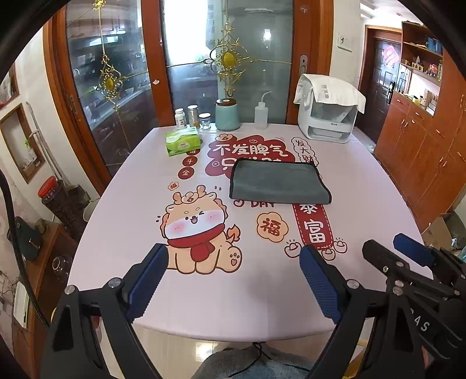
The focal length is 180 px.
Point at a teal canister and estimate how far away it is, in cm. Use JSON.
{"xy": [227, 120], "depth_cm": 74.9}
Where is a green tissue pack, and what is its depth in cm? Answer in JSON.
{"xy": [182, 141], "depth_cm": 63.8}
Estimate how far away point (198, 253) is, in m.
0.394
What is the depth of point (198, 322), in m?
0.287
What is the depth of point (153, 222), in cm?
45.5
